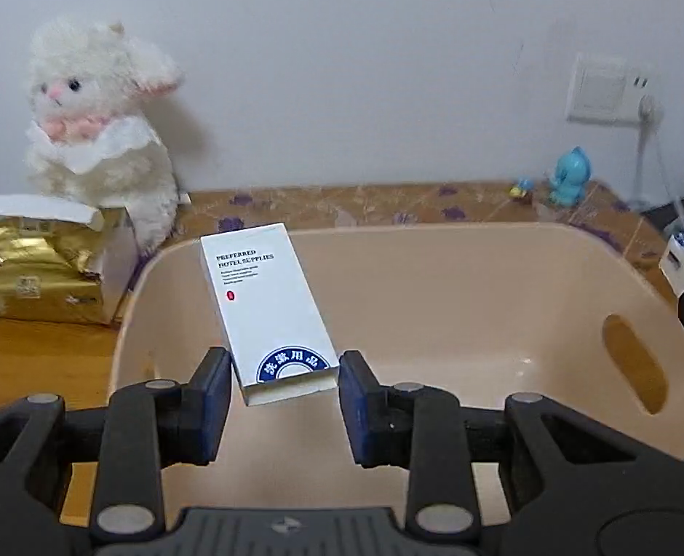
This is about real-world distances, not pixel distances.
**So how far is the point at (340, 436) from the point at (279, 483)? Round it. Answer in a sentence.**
That's roughly 0.06 meters.

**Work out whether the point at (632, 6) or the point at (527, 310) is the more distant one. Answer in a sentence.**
The point at (632, 6) is more distant.

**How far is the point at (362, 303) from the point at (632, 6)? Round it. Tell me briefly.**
roughly 0.57 meters

